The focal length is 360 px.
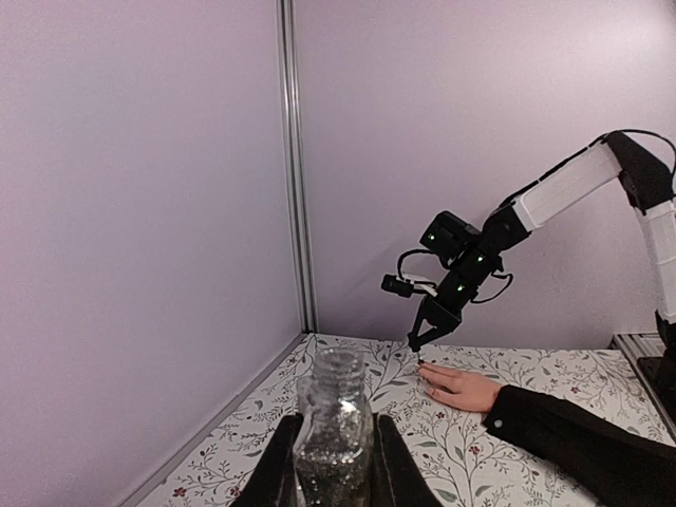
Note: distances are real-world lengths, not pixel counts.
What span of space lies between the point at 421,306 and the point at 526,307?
300mm

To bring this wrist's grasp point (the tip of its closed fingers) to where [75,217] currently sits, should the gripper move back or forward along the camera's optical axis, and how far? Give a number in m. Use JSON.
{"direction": "forward", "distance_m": 0.229}

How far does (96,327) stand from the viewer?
1.143ft

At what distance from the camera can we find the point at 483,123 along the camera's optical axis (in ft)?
2.104

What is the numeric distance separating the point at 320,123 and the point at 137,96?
0.435 m

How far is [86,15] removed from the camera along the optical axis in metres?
0.288

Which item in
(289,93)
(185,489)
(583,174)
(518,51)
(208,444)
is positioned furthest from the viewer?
(289,93)

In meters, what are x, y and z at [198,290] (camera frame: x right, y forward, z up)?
(-0.209, 0.521, -0.065)

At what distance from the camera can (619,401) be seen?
1.409 feet

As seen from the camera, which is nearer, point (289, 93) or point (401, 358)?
point (401, 358)

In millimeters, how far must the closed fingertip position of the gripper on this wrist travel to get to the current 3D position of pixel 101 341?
383

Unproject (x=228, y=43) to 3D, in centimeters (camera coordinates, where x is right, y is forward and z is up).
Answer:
(-18.8, 55.0, 36.4)

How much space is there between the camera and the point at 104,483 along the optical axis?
32.2 cm

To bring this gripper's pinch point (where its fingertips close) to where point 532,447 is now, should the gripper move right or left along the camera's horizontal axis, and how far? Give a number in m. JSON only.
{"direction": "right", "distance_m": 0.264}

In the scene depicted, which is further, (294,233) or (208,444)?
(294,233)

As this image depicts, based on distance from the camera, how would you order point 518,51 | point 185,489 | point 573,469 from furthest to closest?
point 518,51 > point 185,489 > point 573,469

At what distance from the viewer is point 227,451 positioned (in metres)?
0.447

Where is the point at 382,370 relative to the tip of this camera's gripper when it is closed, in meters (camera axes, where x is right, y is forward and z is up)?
(0.090, 0.553, -0.176)

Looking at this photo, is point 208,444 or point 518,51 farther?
point 518,51

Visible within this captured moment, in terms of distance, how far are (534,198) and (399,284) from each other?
0.847 ft

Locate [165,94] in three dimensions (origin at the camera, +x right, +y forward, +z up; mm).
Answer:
(-236, 433, 215)

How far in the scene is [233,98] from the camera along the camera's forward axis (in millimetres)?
584

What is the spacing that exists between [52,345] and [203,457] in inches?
10.44

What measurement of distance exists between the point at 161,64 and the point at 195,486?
570 mm

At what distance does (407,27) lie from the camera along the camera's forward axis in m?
0.637

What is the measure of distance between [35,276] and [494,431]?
23.84 inches

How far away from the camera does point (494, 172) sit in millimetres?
658
